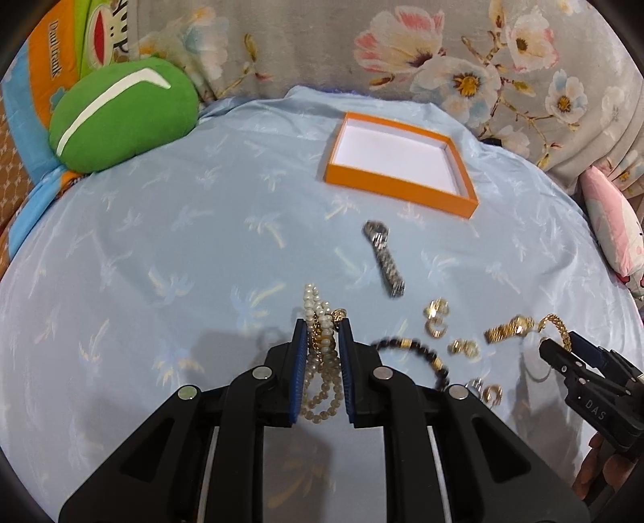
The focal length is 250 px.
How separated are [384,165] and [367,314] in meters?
0.259

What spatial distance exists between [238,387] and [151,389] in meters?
0.116

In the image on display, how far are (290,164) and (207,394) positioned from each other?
1.037 ft

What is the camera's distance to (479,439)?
0.045 meters

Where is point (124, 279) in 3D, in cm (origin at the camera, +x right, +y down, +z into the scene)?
(-18.1, 1.7, 17.4)

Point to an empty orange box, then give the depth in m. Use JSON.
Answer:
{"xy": [402, 188], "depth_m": 0.286}

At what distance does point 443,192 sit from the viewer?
10.89 inches

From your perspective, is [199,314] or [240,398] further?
[199,314]

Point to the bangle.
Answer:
[557,326]

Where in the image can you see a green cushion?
(120, 117)

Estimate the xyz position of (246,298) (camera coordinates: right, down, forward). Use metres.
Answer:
(-0.058, 0.029, 0.182)

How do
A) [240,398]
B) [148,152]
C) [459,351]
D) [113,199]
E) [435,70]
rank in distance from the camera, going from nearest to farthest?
1. [240,398]
2. [459,351]
3. [113,199]
4. [148,152]
5. [435,70]

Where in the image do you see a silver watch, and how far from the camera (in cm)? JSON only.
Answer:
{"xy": [382, 257], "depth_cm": 22.0}

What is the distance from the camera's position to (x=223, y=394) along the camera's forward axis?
0.069 m

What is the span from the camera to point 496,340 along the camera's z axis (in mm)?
172

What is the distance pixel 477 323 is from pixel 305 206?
21.2cm

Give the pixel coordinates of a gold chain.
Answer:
(318, 340)

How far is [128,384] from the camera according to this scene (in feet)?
0.387

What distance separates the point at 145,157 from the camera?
0.329 m

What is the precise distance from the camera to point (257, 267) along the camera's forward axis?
0.668 ft

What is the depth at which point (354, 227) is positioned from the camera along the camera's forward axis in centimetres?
25.2

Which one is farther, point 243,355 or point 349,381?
point 243,355
